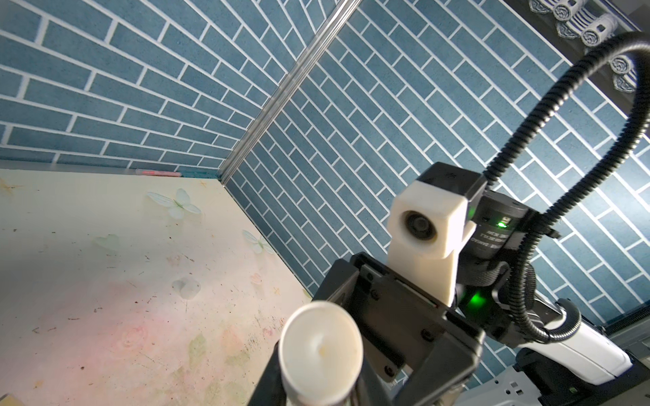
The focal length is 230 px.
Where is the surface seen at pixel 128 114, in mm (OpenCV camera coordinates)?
(-362, -195, 439)

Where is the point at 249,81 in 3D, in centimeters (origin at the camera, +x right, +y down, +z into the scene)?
(-17.3, -34.0, 58.8)

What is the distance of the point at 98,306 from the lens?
0.313 m

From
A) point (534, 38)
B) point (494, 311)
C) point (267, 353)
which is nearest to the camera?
point (494, 311)

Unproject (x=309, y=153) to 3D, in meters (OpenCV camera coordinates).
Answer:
(-0.021, -0.200, 0.714)

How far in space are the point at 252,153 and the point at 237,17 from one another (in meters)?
0.370

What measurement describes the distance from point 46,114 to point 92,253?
0.708 ft

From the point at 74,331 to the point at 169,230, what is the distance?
227mm

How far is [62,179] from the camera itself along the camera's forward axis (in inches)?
15.30

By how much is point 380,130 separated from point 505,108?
294 millimetres

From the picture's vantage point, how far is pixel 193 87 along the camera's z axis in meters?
0.491

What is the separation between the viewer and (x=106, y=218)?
40.1cm

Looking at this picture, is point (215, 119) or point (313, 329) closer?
point (313, 329)

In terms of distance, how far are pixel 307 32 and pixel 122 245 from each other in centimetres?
63.2

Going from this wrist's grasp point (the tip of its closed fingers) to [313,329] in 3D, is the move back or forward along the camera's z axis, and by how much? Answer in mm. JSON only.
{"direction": "back", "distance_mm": 28}

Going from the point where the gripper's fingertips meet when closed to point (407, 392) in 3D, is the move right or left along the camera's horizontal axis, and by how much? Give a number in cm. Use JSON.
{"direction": "right", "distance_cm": 4.6}

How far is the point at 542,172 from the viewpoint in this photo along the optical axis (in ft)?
1.797

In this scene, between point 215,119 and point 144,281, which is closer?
point 144,281

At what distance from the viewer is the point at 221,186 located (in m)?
0.735

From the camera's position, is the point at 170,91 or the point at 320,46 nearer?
the point at 170,91

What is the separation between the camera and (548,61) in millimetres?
519

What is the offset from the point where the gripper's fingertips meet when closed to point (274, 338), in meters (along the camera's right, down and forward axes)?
(-0.090, 0.187, 0.405)

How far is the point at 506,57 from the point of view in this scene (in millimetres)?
541

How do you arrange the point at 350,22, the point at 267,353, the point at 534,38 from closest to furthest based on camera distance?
the point at 267,353
the point at 534,38
the point at 350,22

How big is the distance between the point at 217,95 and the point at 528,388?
0.797m

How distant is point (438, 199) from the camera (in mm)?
116

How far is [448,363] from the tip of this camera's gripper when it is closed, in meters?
0.079
